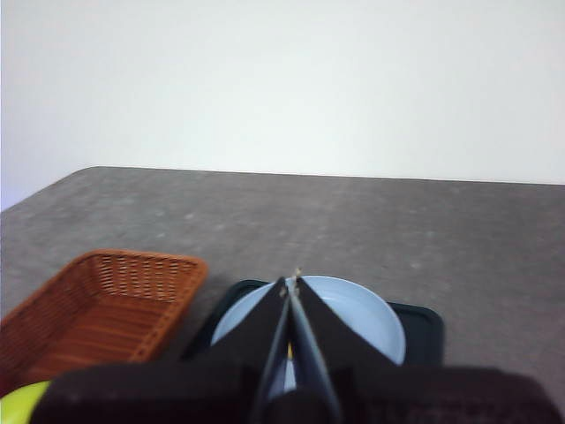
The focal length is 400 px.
<question>Tell me how far into the scene the surface at (266, 299) sits, measured from the camera. Answer in cm.</question>
<answer>11.0 centimeters</answer>
<question>Could you estimate how far the plate near (353, 308) is from the camera? Answer in cm.</question>
<answer>46.1 centimeters</answer>
<question>Along the optical axis, what's the offset from the surface at (87, 276) to the surface at (163, 252)? Answer in cm.</question>
<answer>10.8 centimeters</answer>
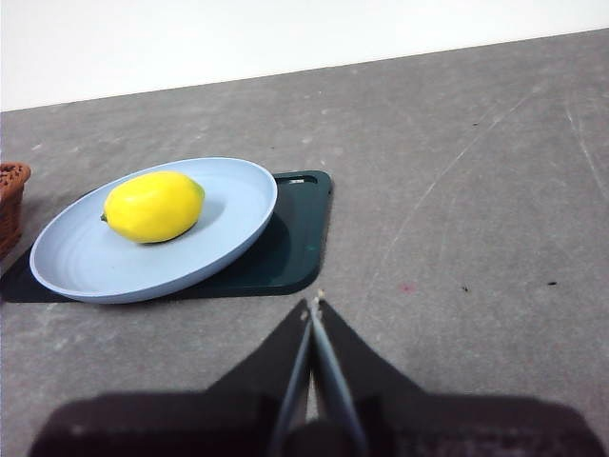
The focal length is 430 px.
<question>Tell me how far into the scene the surface at (315, 364) sits, measured from the camera. Answer in cm.</question>
<answer>11.6 centimeters</answer>
<question>Could you estimate how far the surface at (181, 352) is from the camera? Answer in cm.</question>
<answer>27.4 centimeters</answer>
